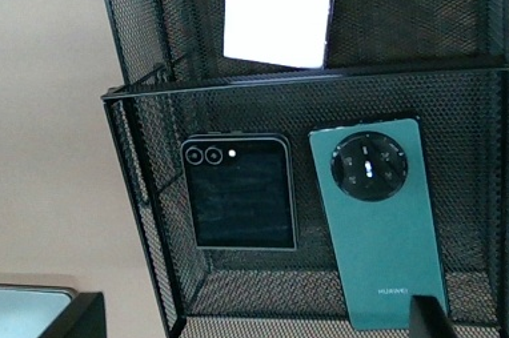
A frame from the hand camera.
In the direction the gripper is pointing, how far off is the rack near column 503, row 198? 6.5 in.
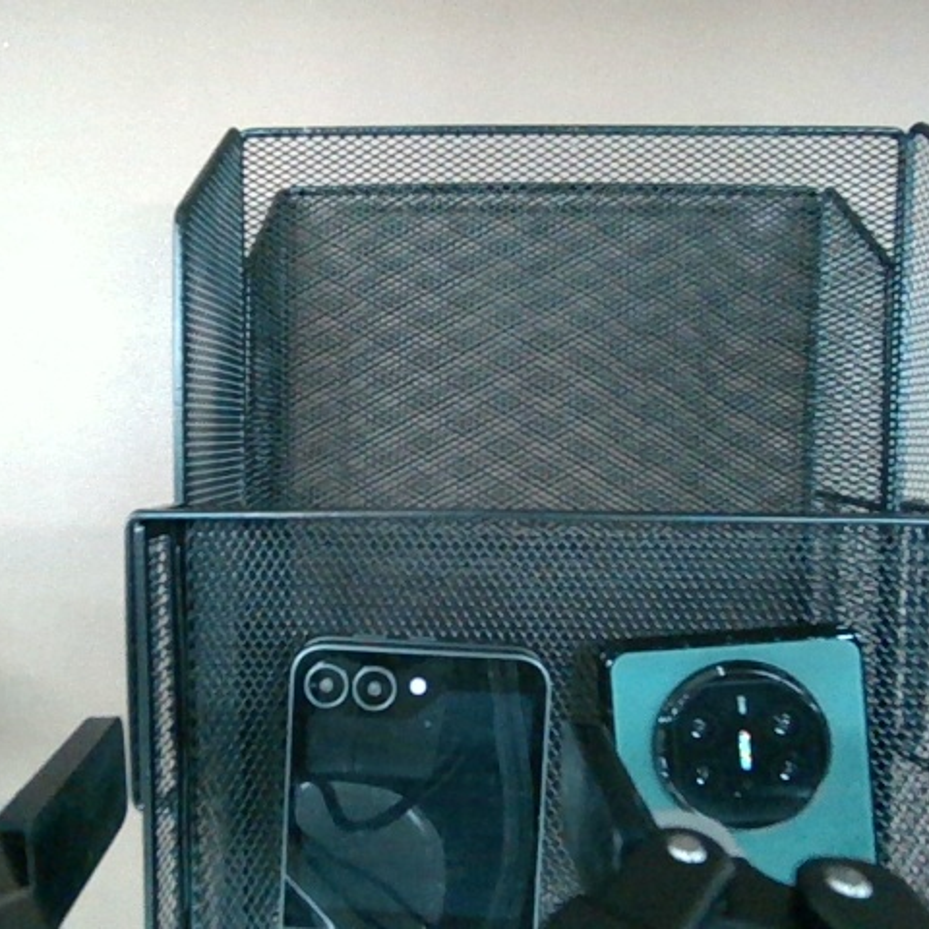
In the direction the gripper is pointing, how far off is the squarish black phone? 1.7 in.
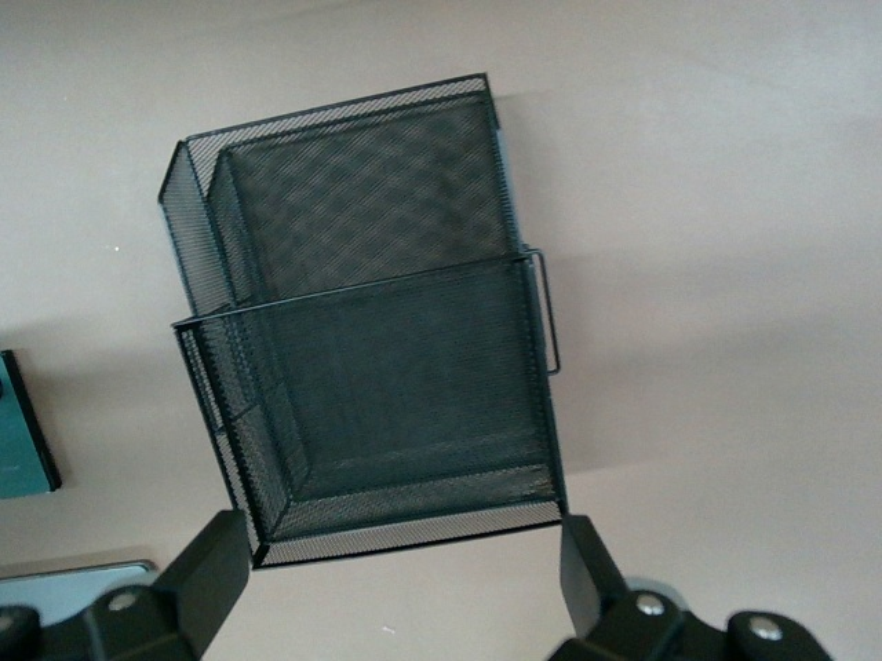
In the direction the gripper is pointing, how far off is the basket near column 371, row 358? 14.1 in.
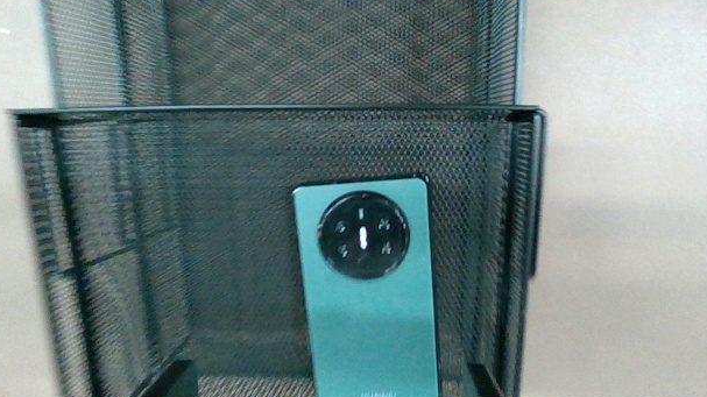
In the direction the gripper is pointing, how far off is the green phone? 3.1 in.
